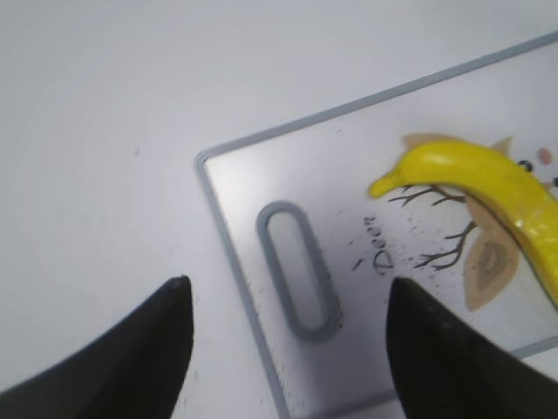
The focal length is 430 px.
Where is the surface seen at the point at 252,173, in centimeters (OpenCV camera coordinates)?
(-2.3, -1.8, 32.9)

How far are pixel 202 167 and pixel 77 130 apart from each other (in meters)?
0.100

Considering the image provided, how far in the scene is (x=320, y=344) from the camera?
1.066 feet

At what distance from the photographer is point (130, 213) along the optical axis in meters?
0.329

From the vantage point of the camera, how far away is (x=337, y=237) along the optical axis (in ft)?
1.074

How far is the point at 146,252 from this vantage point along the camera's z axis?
0.328 m

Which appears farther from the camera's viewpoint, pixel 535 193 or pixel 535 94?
pixel 535 94

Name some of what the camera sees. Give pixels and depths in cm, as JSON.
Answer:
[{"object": "banana", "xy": [488, 188], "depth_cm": 30.2}]

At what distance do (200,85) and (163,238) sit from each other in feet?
0.398

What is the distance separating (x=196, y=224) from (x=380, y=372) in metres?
0.179

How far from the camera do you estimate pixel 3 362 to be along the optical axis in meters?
0.324

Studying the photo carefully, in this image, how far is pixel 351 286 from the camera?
0.326 meters

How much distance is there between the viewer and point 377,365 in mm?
325

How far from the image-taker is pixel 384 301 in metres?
0.326

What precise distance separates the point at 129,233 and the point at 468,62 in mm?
294

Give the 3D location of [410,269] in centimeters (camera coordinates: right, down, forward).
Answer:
(9.7, 5.6, 32.7)

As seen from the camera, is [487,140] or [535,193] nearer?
[535,193]

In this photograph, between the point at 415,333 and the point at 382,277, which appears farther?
the point at 382,277
